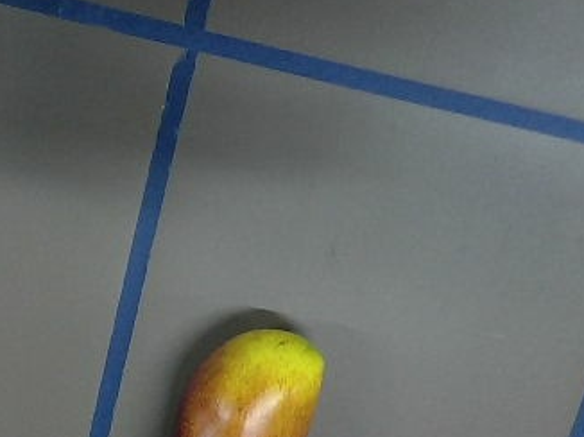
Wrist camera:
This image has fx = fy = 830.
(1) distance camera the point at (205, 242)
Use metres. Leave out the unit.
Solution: 0.406
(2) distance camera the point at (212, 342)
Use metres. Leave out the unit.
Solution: 0.419
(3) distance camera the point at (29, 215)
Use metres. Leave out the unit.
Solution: 0.396
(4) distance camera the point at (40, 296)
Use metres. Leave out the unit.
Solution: 0.407
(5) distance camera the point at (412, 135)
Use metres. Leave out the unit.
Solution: 0.398
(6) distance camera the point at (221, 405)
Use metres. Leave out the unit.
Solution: 0.388
